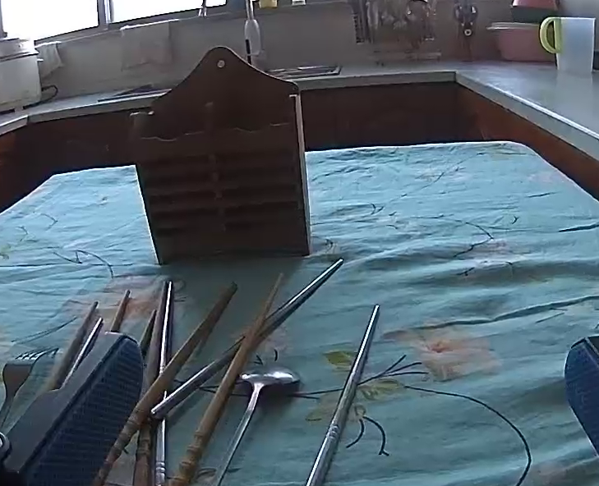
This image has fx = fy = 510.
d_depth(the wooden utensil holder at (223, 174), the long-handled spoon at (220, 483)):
20 centimeters.
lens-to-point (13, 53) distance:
172 centimeters.
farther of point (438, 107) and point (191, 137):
Point (438, 107).
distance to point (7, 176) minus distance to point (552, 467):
126 centimeters.
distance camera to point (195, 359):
32 centimeters.
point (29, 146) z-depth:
158 centimeters.
